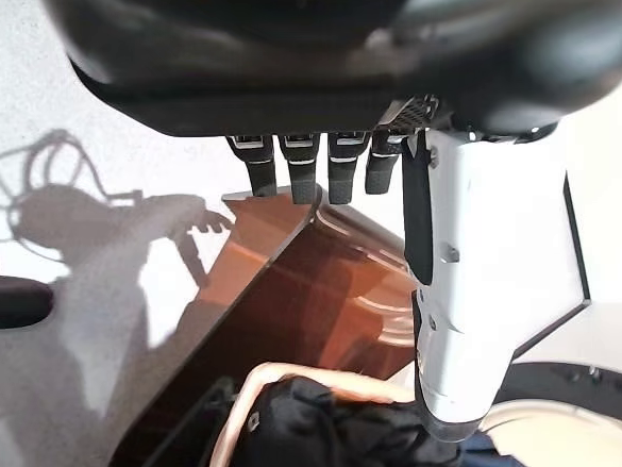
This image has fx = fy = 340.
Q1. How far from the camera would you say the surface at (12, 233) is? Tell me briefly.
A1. The camera is 44.1 cm from the surface at (12, 233).

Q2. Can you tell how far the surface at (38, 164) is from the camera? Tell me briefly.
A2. Somewhere near 45.6 cm.

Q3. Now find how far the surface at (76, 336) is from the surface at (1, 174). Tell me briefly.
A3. It comes to 22.5 cm.

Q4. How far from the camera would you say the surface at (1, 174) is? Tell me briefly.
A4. It's 43.8 cm away.

